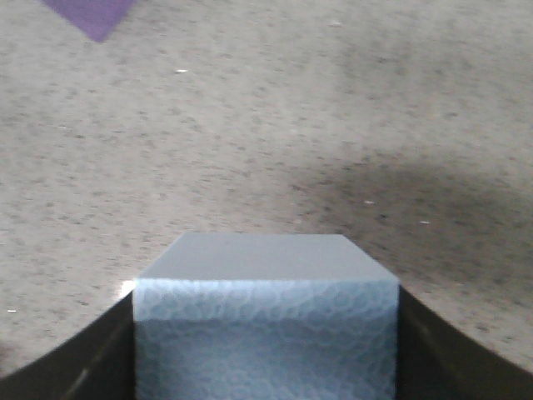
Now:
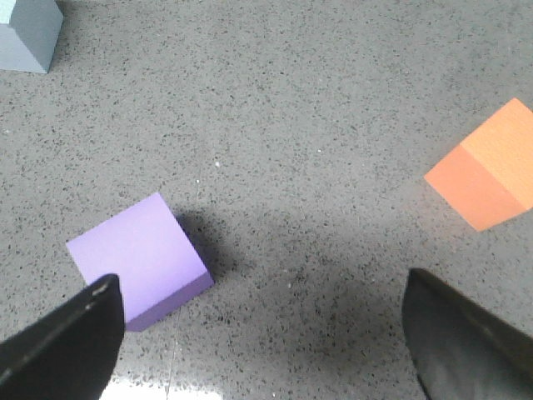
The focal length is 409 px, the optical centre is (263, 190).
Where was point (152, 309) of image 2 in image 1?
out of view
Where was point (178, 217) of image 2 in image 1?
out of view
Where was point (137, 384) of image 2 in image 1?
out of view
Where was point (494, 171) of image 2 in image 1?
out of view
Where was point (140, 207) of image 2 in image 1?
out of view
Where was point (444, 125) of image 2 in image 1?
out of view
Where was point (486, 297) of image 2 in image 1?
out of view
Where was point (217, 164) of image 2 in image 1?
out of view
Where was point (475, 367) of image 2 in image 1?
on the gripper
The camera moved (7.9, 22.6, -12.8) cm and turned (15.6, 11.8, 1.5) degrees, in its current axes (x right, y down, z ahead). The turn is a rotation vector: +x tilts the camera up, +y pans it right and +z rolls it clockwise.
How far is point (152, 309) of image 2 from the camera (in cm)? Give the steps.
Match in image 1: out of view, so can't triangulate
Depth ≈ 24.1 cm
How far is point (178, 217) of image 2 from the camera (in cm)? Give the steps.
Match in image 1: out of view, so can't triangulate
Depth ≈ 31.1 cm
